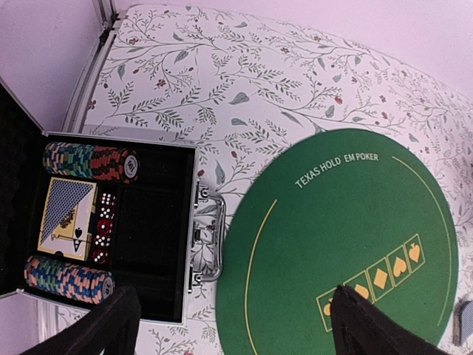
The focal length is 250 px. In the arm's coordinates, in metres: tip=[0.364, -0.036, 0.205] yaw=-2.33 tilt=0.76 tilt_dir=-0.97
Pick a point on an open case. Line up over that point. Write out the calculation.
Open case: pixel (151, 245)
Spot straight below the gripper: (203, 267)
Error right in the picture ≈ -0.060 m
Error up in the picture ≈ 0.024 m
Picture right, in the arm's axes = (cos(yaw), sin(yaw)) = (cos(-2.33), sin(-2.33)) = (-0.688, -0.725)
Picture up, in the arm's axes = (-sin(yaw), cos(yaw)) = (0.725, -0.688)
Move = error right × picture right + error up × picture up = -0.060 × (-0.688, -0.725) + 0.024 × (0.725, -0.688) = (0.059, 0.027) m
Goal = tip + move = (0.364, -0.036) + (0.059, 0.027) = (0.423, -0.009) m
Length of the move = √(0.059² + 0.027²) = 0.065 m
Lined up before moving (within 0.02 m)? 0.065 ≥ 0.02, so no
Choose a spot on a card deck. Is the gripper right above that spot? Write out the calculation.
Card deck: pixel (67, 217)
Spot straight below the gripper: (203, 267)
Error right in the picture ≈ -0.160 m
Error up in the picture ≈ 0.047 m
Picture right, in the arm's axes = (cos(yaw), sin(yaw)) = (cos(-2.33), sin(-2.33)) = (-0.688, -0.725)
Picture up, in the arm's axes = (-sin(yaw), cos(yaw)) = (0.725, -0.688)
Move = error right × picture right + error up × picture up = -0.160 × (-0.688, -0.725) + 0.047 × (0.725, -0.688) = (0.144, 0.084) m
Goal = tip + move = (0.364, -0.036) + (0.144, 0.084) = (0.508, 0.048) m
Length of the move = √(0.144² + 0.084²) = 0.167 m
Lined up (within 0.02 m)? 0.167 ≥ 0.02, so no
